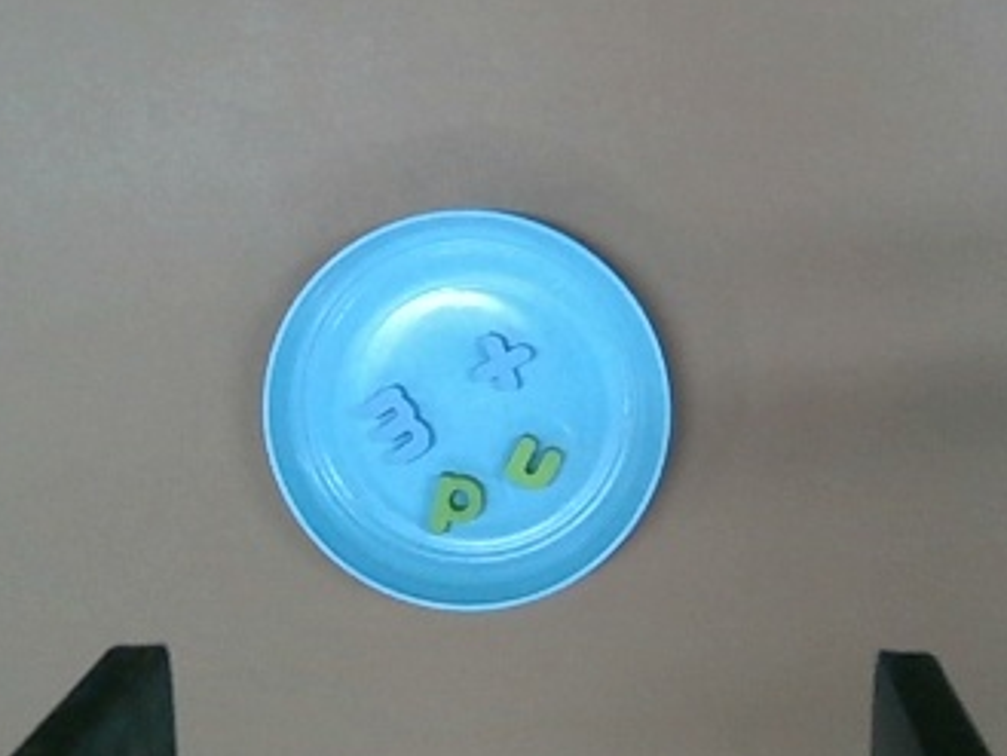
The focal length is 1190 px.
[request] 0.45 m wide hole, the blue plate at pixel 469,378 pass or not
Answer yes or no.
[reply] Yes
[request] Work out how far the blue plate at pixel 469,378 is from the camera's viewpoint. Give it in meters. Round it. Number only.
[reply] 0.60
